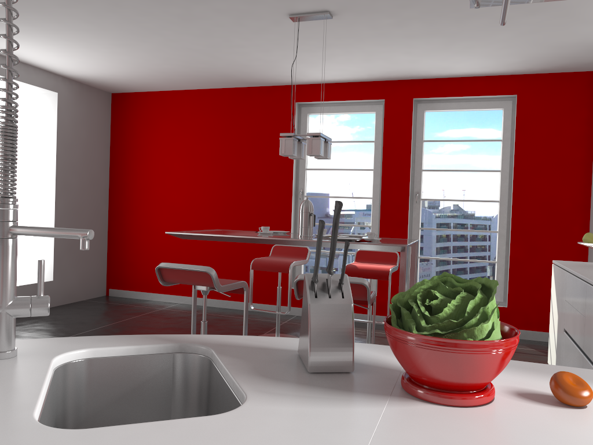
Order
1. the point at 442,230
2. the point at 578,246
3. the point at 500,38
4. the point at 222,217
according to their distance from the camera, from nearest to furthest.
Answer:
the point at 500,38, the point at 578,246, the point at 442,230, the point at 222,217

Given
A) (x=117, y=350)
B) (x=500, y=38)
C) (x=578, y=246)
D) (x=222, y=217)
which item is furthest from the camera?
(x=222, y=217)

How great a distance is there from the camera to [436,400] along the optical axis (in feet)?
2.74

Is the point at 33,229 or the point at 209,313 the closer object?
the point at 33,229

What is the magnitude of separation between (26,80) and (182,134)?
68.2 inches

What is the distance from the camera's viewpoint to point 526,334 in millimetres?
5036

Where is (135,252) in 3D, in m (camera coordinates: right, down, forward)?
(-2.04, 0.38, 6.49)

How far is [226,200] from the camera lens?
6.07 metres

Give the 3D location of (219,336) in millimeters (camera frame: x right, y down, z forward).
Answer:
(-183, 273, 1224)

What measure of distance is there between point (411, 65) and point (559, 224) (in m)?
2.09

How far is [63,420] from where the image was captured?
104 cm

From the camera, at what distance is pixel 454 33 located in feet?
13.0

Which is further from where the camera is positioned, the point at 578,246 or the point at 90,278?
the point at 90,278

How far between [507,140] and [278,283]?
2.73 meters

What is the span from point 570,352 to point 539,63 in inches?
109

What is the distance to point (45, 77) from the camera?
5555 millimetres

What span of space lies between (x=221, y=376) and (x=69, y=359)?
1.07ft

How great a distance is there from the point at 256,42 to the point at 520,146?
2.75 metres

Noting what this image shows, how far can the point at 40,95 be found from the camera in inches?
229

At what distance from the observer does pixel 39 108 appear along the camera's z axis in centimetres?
581

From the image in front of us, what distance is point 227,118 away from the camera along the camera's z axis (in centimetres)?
605

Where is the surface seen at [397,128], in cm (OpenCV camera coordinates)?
(107, -99, 543)

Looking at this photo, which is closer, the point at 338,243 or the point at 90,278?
the point at 338,243
